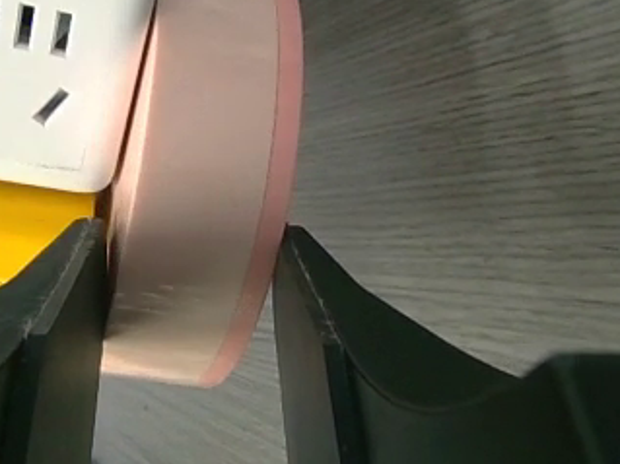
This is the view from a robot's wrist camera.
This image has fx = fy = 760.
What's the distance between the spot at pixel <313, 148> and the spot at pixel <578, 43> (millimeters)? Somewhere around 100 millimeters.
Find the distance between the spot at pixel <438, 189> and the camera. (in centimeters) It's roughly 19.6 centimeters from the lens.
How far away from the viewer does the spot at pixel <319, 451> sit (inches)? It's 3.6 inches away.
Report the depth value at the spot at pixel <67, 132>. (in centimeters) 12.6 centimeters.
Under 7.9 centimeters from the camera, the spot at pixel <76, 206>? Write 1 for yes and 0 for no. 0
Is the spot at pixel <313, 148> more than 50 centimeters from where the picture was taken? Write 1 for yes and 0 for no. 0
